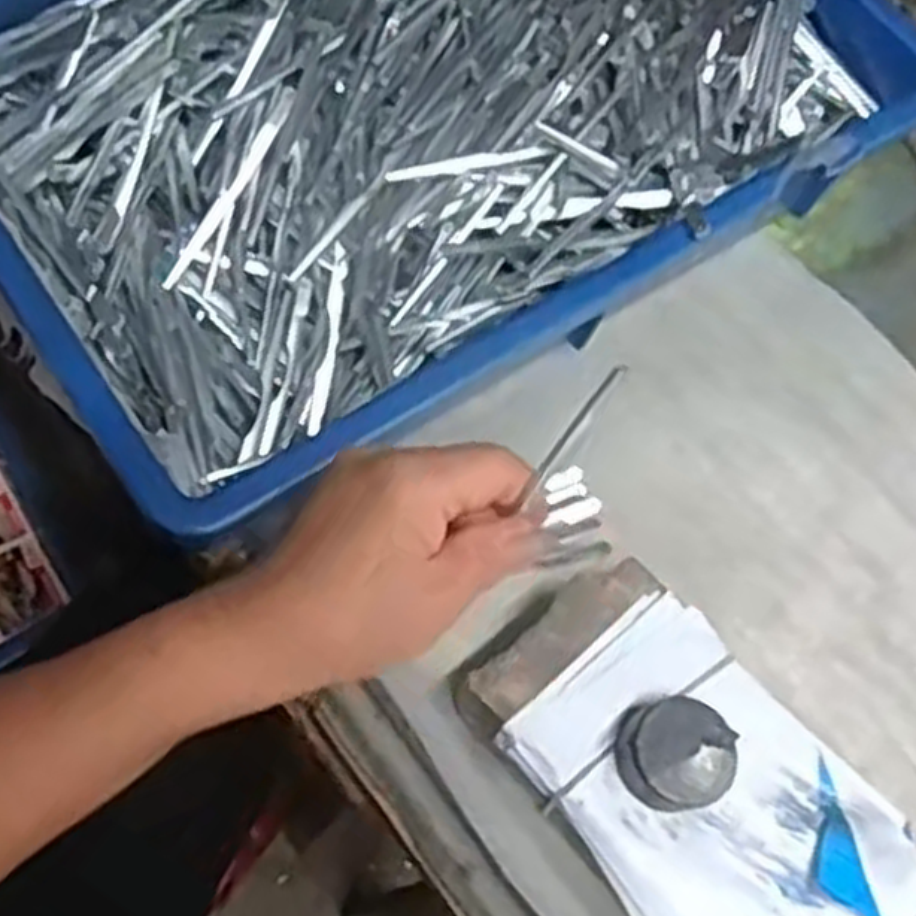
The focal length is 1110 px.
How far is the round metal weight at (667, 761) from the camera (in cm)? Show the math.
Edges: (611, 753), (738, 753)
Actual size: about 4.6 cm
Size in pixels = 738 - 611 = 127 px
Depth = focal length * actual size / size in pixels = 1110 * 4.6 / 127 = 40.2 cm
